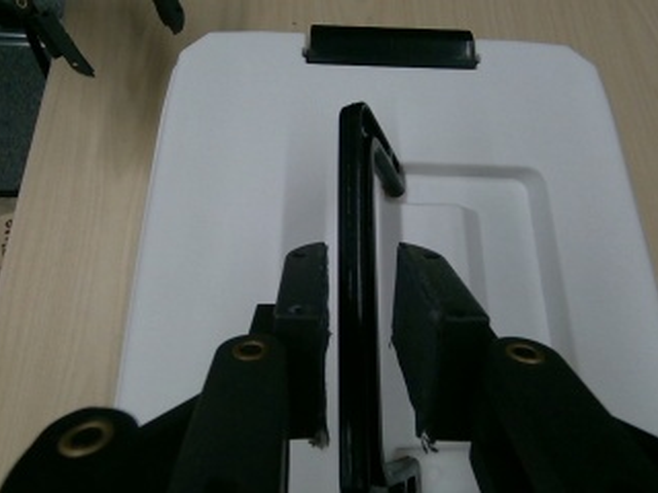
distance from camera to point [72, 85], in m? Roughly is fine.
0.34
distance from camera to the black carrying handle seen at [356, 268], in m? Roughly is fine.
0.10
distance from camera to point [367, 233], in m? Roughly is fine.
0.10
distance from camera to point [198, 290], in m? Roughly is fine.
0.15
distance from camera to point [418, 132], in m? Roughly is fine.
0.17
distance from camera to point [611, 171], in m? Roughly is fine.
0.17
